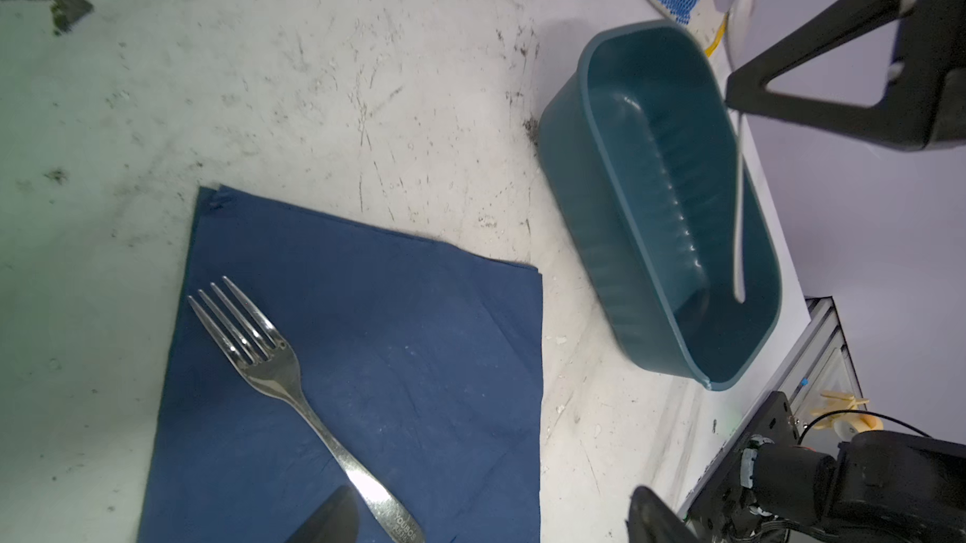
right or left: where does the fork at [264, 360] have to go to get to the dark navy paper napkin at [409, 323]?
right

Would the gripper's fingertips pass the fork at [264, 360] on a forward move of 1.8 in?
no

